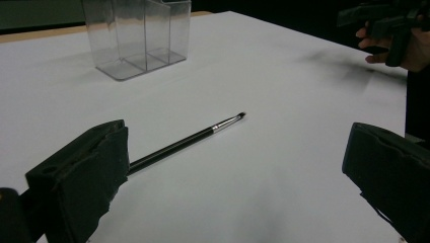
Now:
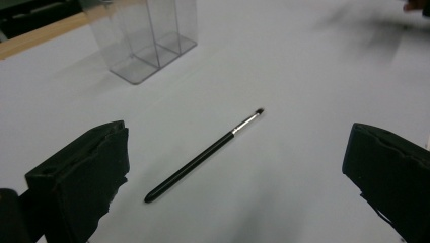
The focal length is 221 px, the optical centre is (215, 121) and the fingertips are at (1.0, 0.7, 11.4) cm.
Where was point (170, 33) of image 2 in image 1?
[162, 48]
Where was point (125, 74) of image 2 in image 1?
[110, 72]
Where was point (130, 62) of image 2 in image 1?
[118, 63]
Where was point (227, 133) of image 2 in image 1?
[206, 128]
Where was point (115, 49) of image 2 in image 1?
[106, 52]
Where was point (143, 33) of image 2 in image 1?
[136, 45]
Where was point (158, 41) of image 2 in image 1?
[149, 51]
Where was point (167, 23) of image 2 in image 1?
[160, 41]
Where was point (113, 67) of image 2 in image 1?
[99, 65]
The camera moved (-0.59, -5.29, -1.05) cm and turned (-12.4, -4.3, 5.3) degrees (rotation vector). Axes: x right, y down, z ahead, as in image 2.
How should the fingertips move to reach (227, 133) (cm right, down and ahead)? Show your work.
Match in image 1: (206, 128)
Lens distortion: small
Without the rotation = (206, 128) rotated by (12.4, 4.3, -5.3) degrees = (221, 80)
Parallax in y = 80 - 133 = -53 px
Pixels from centre = 80 - 121 = -41 px
Depth = (focal length · move down - pixels from centre · move ahead) / parallax = (221 · (-5.29) - (-41) · (-1.05)) / (-53) = (-1169.09 - 43.05) / (-53) = -1212.14 / (-53) = 22.9 cm
Right of the camera = (x - centre x) · depth / focal length = (227 - 215) · 22.9 / 221 = 1.2 cm
Down from the camera = (y - centre y) · depth / focal length = (133 - 121) · 22.9 / 221 = 1.2 cm
From the fingertips = (right, down, depth) - fingertips = (1.2, 1.2, 22.9) - (1.0, 0.7, 11.4) = (0.2, 0.5, 11.5) cm
Would closing now pinch that exact spot? no
